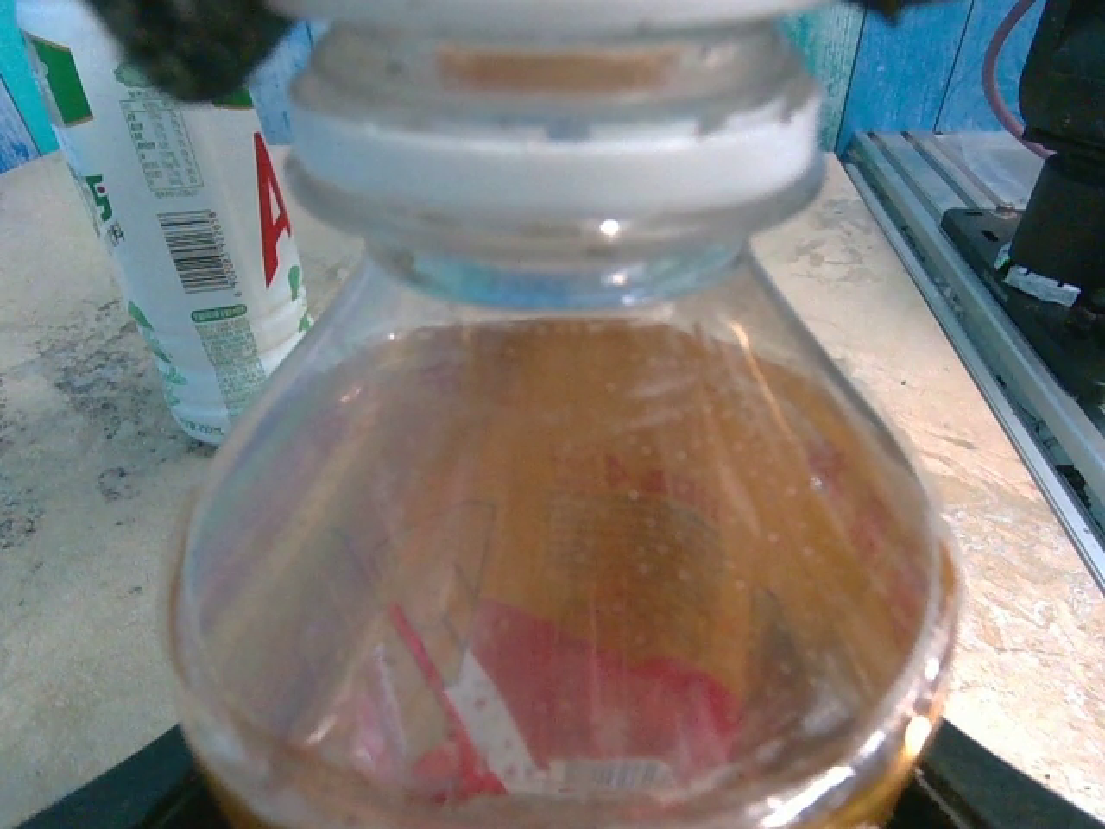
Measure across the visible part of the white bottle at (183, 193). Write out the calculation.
Actual span ≈ 6.2 cm
Edges: (95, 231), (272, 156)
Apparent span = √((272 - 95)² + (231 - 156)²) = 192 px
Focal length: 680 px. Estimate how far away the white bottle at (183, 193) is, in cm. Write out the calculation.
Depth = focal length × actual span / apparent span = 680 × 6.2 / 192 = 22.0 cm
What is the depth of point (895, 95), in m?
0.58
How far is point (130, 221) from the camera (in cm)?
21.4
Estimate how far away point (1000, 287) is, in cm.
35.8
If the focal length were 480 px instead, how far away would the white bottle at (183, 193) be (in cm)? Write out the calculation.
Depth = focal length × actual span / apparent span = 480 × 6.2 / 192 = 15.5 cm
